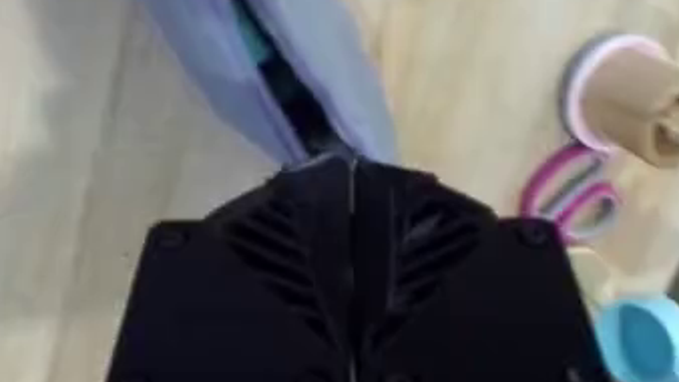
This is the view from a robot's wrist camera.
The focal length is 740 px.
Q: Distance of point (306, 35) relative to point (563, 328)? Give it in cm. Number only.
A: 21.1
Q: Any idea how far point (270, 200) is from point (161, 173)? Give it in cm. Number only.
A: 26.6
Q: Say whether point (270, 200) sits closer to the lens than point (161, 173) does. (Y/N)
A: Y
